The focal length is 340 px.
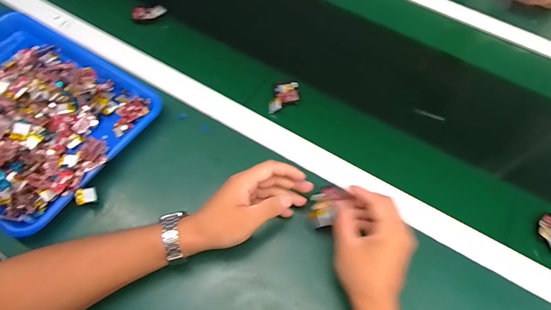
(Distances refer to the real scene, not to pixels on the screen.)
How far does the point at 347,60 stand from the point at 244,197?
528mm

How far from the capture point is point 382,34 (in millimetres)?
754

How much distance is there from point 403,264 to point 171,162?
1.059ft

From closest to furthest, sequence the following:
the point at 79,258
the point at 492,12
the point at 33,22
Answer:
the point at 79,258, the point at 33,22, the point at 492,12

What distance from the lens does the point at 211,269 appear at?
0.396 metres

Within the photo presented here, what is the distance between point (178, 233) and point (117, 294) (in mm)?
98

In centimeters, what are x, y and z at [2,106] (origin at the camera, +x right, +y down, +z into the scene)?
(-36.2, -6.4, 44.6)

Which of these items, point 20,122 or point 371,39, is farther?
point 371,39

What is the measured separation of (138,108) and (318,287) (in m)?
0.341

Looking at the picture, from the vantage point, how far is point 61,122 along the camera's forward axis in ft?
1.507

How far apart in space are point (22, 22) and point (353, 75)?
2.143 feet

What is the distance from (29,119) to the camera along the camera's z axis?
1.455 ft

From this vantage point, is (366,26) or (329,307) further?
(366,26)

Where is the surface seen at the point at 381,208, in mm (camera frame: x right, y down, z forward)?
(115, 58, 365)

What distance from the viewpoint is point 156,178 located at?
0.463 meters

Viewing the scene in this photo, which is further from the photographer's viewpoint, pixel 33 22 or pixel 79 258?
pixel 33 22

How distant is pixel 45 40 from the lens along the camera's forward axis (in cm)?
58.0

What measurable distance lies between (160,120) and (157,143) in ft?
0.109

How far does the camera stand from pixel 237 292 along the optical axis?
15.38 inches

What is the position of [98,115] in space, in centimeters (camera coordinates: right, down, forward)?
(-25.3, -5.6, 48.0)

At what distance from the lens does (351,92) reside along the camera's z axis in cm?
82.9

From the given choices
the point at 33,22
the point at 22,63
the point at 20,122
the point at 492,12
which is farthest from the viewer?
the point at 492,12

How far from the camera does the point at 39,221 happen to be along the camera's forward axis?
397 mm
